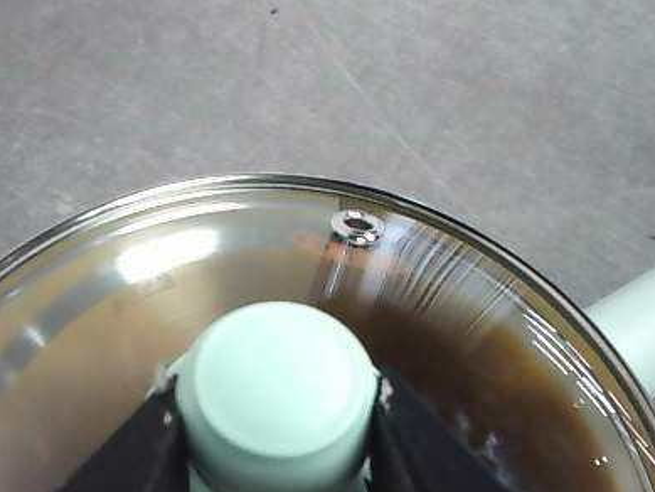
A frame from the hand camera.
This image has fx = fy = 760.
Camera distance of point (314, 422)?
[A] 5.1 cm
[B] 23.0 cm
[C] 10.8 cm
Answer: C
Camera distance of point (292, 391)?
[A] 11.0 cm
[B] 22.4 cm
[C] 15.7 cm
Answer: A
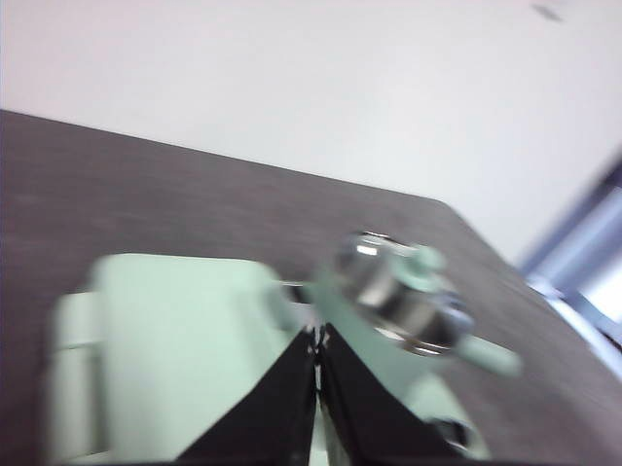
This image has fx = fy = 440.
Camera distance of the steamer at (408, 296)?
[A] 56.8 cm
[B] 40.2 cm
[C] 28.4 cm
[D] 80.2 cm
Answer: B
Camera distance of point (247, 270)?
[A] 22.1 cm
[B] 43.3 cm
Answer: B
